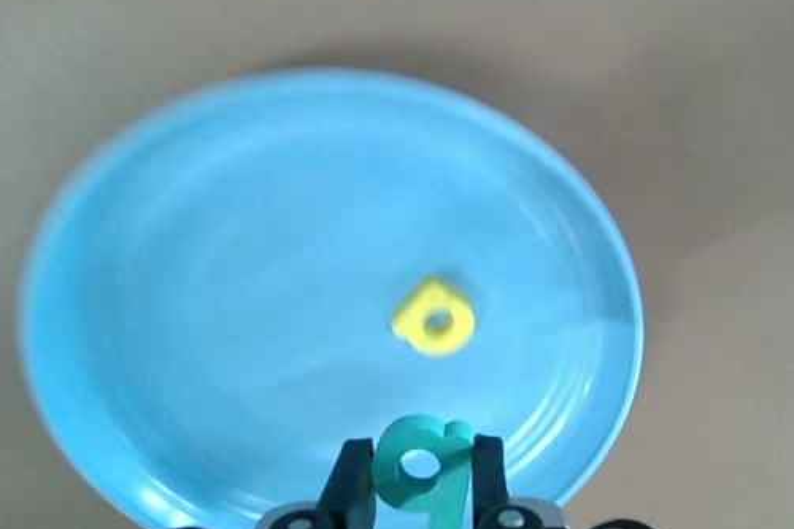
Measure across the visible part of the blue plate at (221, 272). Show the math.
True span ≈ 18.9 cm
Opposite edges: (20, 339), (630, 259)
Span in the image = sqrt((630 - 20)^2 + (339 - 259)^2) = 615 px
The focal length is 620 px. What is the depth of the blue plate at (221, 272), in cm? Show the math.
Distance from the camera = focal length * true span / span in the image = 620 * 18.9 / 615 = 19.1 cm
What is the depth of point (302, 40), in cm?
18.0
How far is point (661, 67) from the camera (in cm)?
19.3
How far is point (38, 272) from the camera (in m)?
0.18
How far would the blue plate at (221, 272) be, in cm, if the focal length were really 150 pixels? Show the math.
Distance from the camera = focal length * true span / span in the image = 150 * 18.9 / 615 = 4.6 cm
